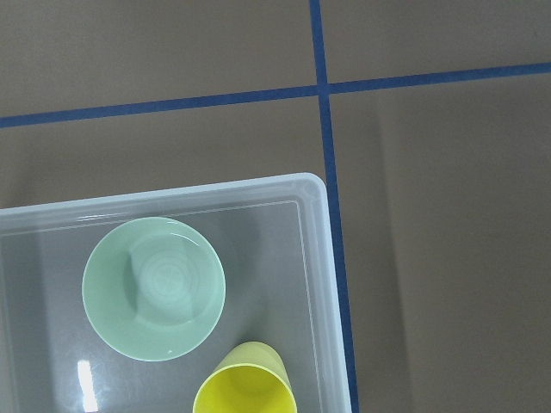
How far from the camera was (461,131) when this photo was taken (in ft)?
1.228

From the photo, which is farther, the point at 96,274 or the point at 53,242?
the point at 53,242

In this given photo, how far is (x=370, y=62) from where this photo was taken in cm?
37.6

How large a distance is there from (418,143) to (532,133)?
0.107 meters

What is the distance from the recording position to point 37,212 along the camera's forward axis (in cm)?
28.5

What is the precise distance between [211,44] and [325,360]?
1.023 feet

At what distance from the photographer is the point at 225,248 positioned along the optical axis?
0.376 meters

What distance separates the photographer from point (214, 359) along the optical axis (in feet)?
1.232

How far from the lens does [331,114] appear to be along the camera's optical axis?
1.233 ft

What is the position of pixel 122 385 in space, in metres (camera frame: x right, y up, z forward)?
(-0.144, -0.166, 0.375)

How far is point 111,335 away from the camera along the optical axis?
341 mm

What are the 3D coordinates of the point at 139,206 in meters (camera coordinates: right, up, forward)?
(-0.126, 0.002, 0.372)

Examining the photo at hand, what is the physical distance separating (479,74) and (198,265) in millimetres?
318

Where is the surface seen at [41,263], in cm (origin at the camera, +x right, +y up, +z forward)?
(-22.1, -5.2, 37.7)

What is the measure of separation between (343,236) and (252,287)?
0.320 feet

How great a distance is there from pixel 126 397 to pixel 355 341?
0.221 meters

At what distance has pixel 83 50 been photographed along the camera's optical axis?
37.8 centimetres

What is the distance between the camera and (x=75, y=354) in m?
0.376

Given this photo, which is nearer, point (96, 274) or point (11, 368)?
point (96, 274)

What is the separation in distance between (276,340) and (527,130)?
0.306m
